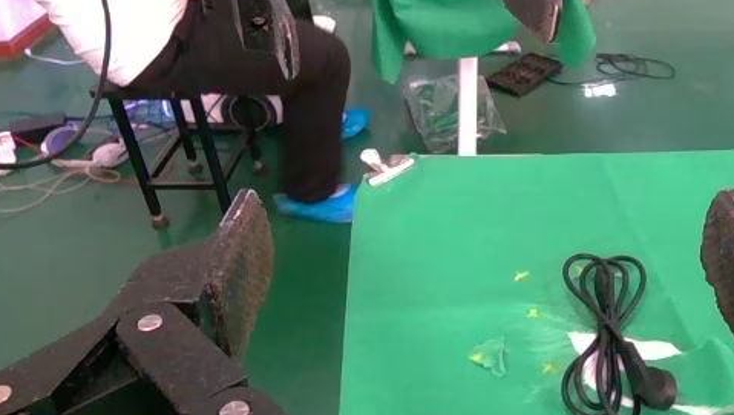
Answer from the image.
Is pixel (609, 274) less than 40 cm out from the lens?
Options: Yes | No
No
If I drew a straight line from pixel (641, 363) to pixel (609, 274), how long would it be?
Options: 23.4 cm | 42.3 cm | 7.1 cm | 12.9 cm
12.9 cm
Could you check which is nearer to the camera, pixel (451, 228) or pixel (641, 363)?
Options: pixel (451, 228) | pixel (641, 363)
pixel (641, 363)
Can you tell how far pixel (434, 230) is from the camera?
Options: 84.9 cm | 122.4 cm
84.9 cm
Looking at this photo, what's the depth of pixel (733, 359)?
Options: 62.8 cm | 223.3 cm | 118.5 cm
62.8 cm
